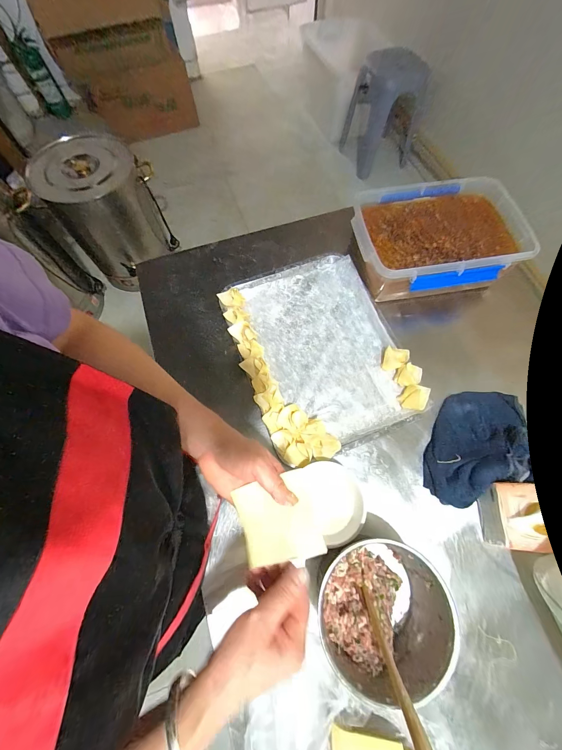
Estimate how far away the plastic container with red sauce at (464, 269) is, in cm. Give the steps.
Opposite edges: (359, 251), (531, 227)
Real size ≈ 34.4 cm
Apparent size = sqrt((531 - 359)^2 + (251 - 227)^2) = 174 px
Focal length ≈ 290 px
Distance from the camera = focal length * real size / apparent size = 290 * 34.4 / 174 = 57.3 cm
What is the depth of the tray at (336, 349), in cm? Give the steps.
Opposite edges: (259, 279), (334, 457)
Real size ≈ 36.4 cm
Apparent size = sqrt((334 - 259)^2 + (457 - 279)^2) = 193 px
Distance from the camera = focal length * real size / apparent size = 290 * 36.4 / 193 = 54.7 cm
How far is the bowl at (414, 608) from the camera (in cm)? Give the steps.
Opposite edges: (389, 539), (389, 709)
Real size ≈ 21.9 cm
Apparent size = 709 - 539 = 170 px
Distance from the camera = focal length * real size / apparent size = 290 * 21.9 / 170 = 37.4 cm
